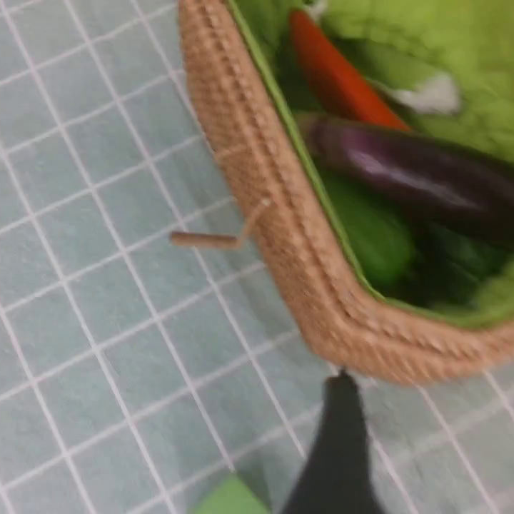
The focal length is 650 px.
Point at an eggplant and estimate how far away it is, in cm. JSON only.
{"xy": [456, 188], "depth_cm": 33.0}
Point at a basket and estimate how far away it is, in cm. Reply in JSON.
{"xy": [380, 340], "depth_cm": 26.8}
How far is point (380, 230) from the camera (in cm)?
38.0
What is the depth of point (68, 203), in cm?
41.4
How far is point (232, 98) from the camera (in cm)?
28.5
